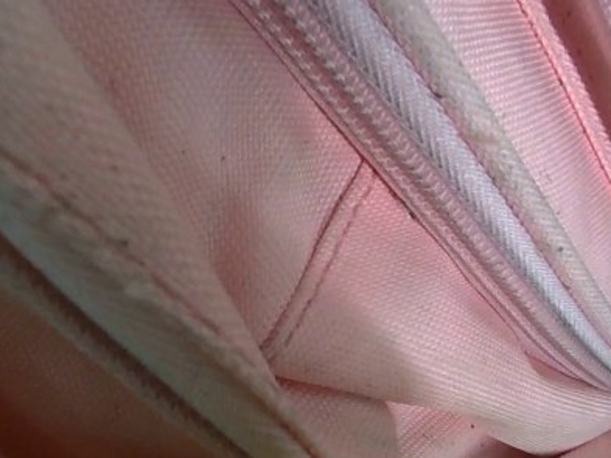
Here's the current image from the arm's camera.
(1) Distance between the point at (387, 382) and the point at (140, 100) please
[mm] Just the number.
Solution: 48
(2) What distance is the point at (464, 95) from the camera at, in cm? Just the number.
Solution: 8.1
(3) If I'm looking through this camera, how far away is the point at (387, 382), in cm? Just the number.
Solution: 8.3
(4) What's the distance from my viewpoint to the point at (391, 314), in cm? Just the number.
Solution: 8.3
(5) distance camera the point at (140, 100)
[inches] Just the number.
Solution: 2.8
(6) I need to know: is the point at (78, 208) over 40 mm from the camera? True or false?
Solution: True.
